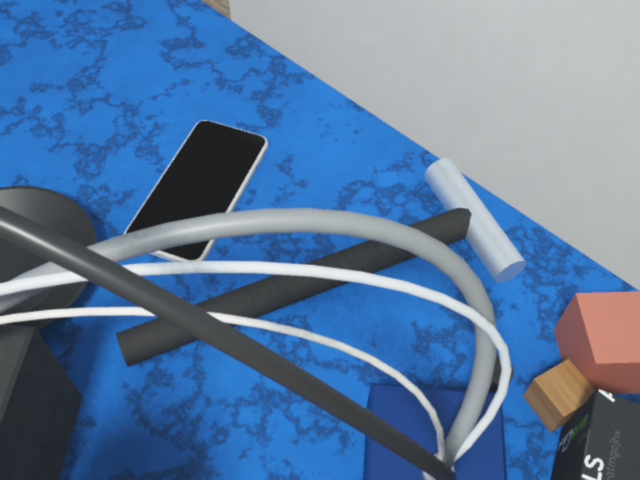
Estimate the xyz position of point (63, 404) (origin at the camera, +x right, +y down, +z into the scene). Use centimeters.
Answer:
(-16.3, 10.5, 44.3)

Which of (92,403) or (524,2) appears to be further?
(524,2)

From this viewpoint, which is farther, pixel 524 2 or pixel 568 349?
pixel 524 2

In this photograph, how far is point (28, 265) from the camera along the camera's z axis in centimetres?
53.4

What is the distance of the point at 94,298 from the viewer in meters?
0.522

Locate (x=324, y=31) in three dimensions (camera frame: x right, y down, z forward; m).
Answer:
(0.007, -0.308, 1.029)

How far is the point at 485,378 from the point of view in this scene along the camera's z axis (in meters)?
0.384

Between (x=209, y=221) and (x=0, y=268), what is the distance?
11.67 inches

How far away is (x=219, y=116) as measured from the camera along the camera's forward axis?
632 millimetres

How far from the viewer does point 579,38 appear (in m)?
0.732

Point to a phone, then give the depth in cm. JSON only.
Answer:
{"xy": [201, 182], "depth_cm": 57.7}

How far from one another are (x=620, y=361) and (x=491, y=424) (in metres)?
0.095

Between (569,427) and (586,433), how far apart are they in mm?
49

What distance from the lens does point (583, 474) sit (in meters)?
0.380

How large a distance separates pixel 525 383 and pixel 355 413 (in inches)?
11.45

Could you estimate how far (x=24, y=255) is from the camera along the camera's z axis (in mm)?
539

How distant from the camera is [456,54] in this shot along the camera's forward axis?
870 mm

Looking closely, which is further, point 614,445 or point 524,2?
point 524,2
